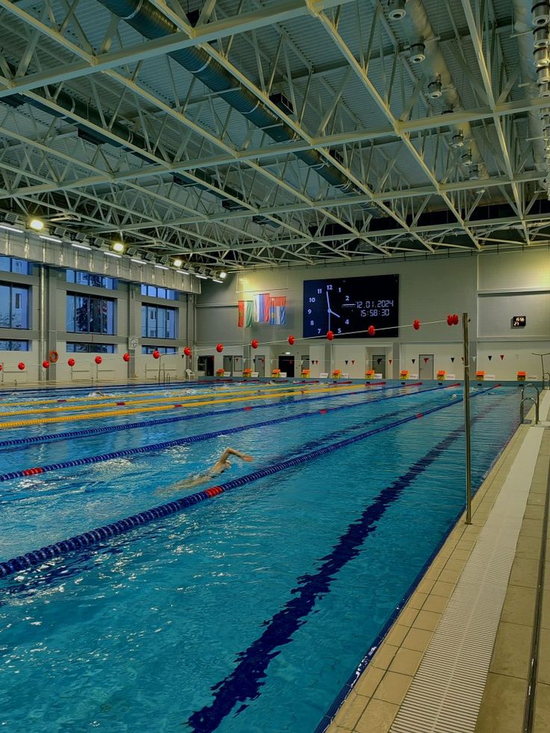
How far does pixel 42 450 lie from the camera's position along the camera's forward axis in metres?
7.80

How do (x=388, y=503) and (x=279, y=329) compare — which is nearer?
(x=388, y=503)

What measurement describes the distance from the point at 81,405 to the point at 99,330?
13.1 metres

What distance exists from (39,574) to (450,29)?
10461 mm

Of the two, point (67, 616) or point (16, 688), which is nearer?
point (16, 688)

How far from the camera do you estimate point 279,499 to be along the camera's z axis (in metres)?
5.30

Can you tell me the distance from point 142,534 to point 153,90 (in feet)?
35.4

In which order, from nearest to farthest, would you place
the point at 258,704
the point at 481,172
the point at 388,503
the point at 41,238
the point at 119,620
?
the point at 258,704
the point at 119,620
the point at 388,503
the point at 481,172
the point at 41,238

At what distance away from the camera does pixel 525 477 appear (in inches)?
220

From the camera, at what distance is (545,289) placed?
77.5 feet

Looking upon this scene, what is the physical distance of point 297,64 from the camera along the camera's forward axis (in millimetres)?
10555

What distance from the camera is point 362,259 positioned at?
90.2 ft

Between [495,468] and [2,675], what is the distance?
5391mm

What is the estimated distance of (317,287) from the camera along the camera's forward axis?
28.0 metres

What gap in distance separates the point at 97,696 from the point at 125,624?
0.61 metres

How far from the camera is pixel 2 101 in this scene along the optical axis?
1057cm

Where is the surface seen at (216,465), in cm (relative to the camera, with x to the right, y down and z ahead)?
(-70, 119, 637)

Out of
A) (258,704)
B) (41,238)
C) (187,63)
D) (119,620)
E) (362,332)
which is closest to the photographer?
(258,704)

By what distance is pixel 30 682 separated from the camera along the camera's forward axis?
2.30 meters

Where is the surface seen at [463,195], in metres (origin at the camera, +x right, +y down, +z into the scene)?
(6.95, -6.30, 19.56)

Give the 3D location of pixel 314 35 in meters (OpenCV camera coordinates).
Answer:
(0.72, -5.95, 9.55)

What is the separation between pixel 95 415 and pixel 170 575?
29.6 ft

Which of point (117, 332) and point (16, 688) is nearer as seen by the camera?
point (16, 688)
